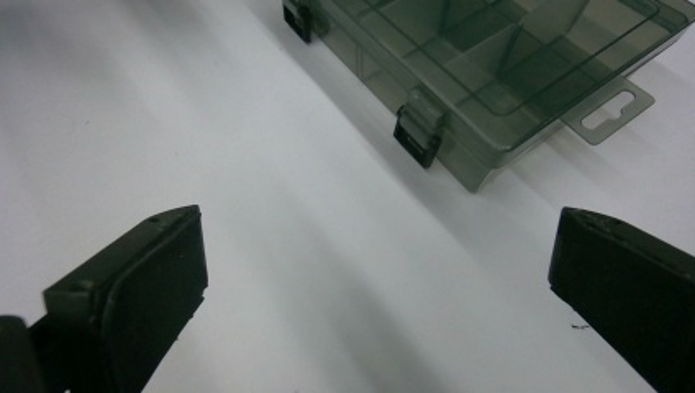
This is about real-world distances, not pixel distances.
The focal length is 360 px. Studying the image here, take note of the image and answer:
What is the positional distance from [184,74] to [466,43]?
0.180m

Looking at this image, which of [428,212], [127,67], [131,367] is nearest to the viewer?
[131,367]

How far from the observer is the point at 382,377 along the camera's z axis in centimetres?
15.3

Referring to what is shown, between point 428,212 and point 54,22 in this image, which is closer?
point 428,212

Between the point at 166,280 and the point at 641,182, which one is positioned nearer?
the point at 166,280

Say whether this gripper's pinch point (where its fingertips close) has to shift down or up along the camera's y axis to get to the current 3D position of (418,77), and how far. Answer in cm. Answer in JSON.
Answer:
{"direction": "up", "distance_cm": 6.0}

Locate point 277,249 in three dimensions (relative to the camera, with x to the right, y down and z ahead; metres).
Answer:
(-0.034, 0.027, 0.178)

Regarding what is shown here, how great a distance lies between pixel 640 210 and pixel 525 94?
0.084m

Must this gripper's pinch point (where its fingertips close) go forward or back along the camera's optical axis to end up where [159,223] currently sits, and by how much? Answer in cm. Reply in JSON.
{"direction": "back", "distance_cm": 3.6}

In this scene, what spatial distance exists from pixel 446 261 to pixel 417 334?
0.037 meters

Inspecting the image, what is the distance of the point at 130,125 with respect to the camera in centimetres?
21.4

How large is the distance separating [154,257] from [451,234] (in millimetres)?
142

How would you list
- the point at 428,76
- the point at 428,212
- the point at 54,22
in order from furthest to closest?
the point at 54,22 > the point at 428,212 > the point at 428,76

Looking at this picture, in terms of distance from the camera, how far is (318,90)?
219mm

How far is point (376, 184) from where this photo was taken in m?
0.191

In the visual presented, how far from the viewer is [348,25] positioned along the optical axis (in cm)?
18.5

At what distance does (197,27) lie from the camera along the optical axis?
24.8 cm

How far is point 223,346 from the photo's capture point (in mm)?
161

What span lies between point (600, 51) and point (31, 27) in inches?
14.16

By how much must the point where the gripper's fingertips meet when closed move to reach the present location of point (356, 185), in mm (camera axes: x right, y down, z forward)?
(-4, -12, 78)

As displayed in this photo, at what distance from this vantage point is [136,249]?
0.064m

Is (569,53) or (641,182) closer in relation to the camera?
(641,182)

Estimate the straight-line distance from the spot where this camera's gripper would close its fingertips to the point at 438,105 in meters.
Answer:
0.073

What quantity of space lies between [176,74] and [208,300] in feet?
0.489

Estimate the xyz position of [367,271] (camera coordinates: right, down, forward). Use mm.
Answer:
(10, 36, 172)

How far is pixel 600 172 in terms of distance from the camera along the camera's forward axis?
0.613 feet

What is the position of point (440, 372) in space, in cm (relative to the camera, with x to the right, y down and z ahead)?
(4.0, 7.6, 15.2)
